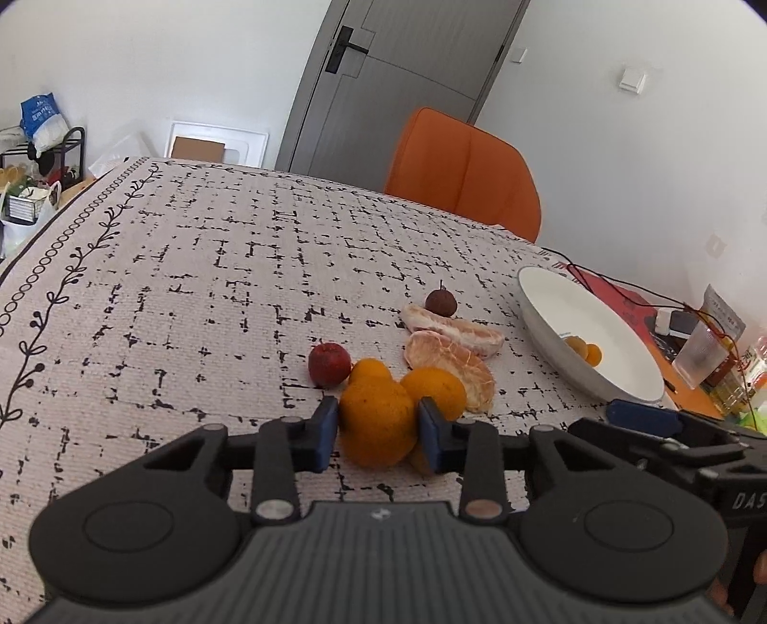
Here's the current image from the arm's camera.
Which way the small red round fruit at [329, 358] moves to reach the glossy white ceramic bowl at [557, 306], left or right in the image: right.
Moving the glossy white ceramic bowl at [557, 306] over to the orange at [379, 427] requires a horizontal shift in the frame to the left.
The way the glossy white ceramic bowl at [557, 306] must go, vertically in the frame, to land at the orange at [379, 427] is down.
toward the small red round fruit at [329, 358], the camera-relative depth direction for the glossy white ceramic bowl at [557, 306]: closer
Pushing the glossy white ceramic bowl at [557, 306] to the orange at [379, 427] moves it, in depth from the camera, closer
